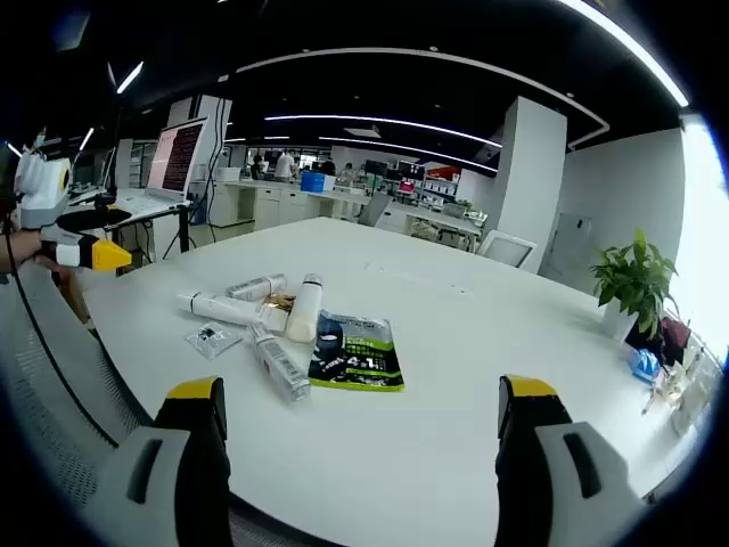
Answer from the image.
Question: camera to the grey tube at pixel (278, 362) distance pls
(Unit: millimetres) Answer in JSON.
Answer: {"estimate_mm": 233}

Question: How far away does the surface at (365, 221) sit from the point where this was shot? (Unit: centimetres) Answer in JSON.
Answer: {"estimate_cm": 224.3}

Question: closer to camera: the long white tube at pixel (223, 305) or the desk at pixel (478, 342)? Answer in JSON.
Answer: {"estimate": "long white tube"}

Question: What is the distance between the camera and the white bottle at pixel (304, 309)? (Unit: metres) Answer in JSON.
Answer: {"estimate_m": 0.334}

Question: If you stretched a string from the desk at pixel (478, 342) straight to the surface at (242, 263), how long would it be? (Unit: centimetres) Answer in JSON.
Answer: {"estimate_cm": 53.4}

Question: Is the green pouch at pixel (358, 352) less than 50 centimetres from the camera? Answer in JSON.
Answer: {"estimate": true}

